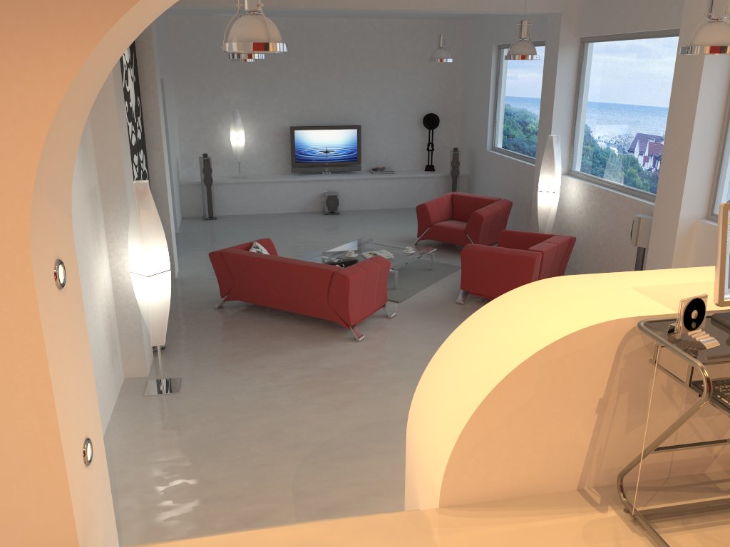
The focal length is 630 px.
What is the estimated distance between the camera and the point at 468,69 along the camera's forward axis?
12.1m

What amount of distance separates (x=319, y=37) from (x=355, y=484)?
9551 millimetres

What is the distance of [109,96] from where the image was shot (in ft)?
16.0

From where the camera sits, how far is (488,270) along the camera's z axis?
7119 mm

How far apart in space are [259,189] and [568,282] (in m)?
9.63

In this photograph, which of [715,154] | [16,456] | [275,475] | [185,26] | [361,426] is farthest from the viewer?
[185,26]

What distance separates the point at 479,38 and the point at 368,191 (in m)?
3.43

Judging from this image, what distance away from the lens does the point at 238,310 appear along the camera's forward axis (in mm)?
7178

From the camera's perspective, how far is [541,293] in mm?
2663

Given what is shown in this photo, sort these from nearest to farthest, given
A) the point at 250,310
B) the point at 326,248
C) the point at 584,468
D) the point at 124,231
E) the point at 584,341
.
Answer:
the point at 584,341
the point at 584,468
the point at 124,231
the point at 250,310
the point at 326,248

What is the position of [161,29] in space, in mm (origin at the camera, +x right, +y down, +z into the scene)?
(-3242, -3890, 10072)

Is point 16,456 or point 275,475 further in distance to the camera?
point 275,475

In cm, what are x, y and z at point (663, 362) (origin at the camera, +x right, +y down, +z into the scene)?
(115, 34, 244)

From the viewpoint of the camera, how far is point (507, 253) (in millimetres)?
6916

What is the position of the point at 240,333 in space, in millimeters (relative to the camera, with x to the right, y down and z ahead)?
(-1287, 623, 6541)

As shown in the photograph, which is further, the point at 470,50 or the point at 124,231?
the point at 470,50

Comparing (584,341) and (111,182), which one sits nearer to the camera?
(584,341)

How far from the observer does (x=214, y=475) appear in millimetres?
4264

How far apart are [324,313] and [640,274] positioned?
400 centimetres

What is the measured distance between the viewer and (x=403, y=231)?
10668 mm

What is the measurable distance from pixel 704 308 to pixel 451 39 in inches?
436

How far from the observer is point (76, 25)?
1.71 meters

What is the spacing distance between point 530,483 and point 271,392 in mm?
3216
